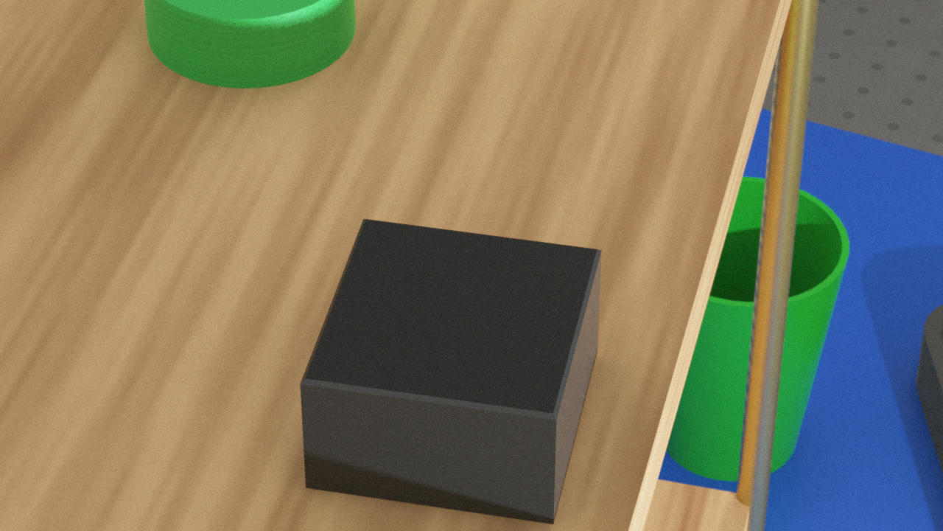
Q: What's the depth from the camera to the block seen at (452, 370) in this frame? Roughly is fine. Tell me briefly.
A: 48 cm or so.
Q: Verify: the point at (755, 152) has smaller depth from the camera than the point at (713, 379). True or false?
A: false
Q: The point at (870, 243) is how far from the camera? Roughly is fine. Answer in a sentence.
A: It's about 125 cm away.
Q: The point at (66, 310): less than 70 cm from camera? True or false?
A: true
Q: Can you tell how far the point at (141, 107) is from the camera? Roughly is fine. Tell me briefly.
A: 59 cm, roughly.
